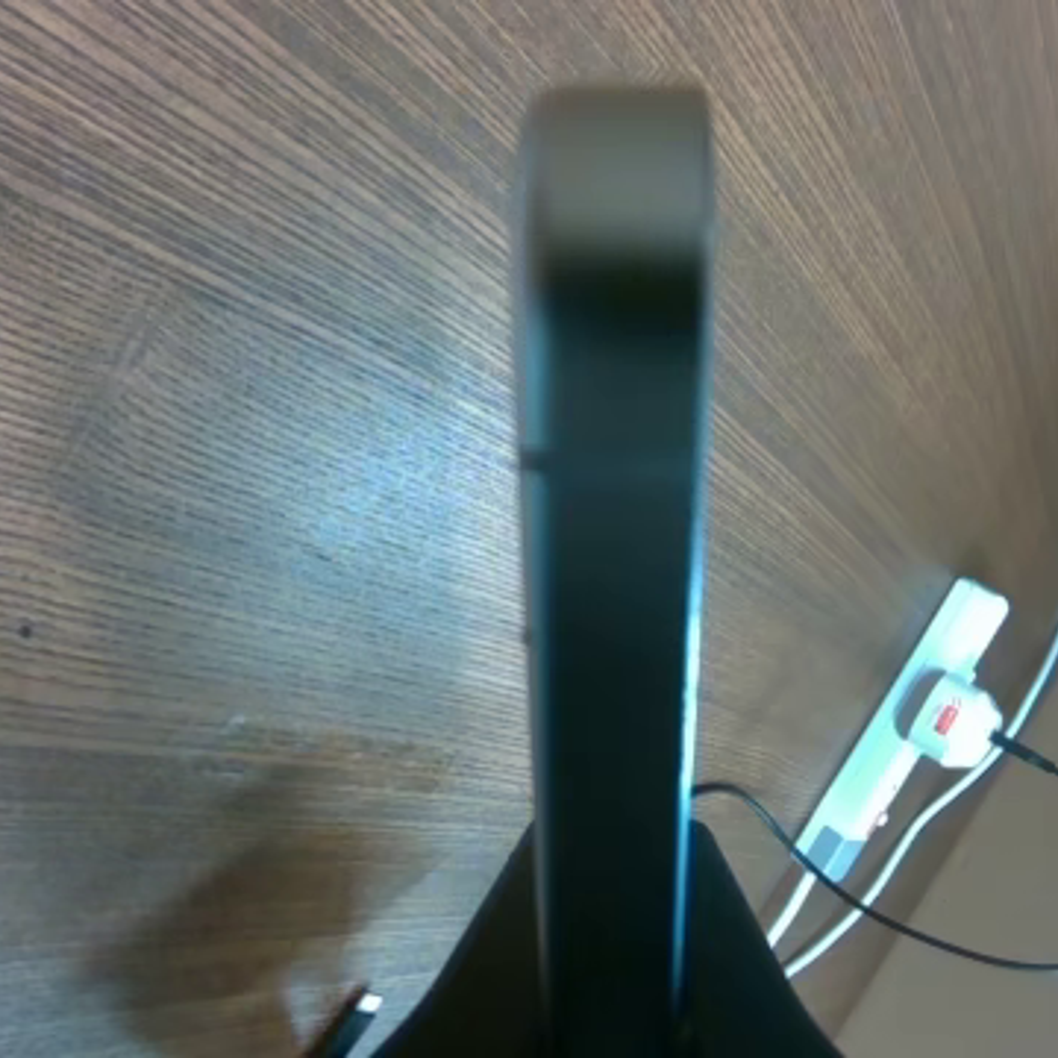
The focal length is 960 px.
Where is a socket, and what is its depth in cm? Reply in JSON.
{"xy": [968, 618], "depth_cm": 58.6}
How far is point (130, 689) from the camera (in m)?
0.216
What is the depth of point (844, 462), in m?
0.415
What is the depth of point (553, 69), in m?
0.226
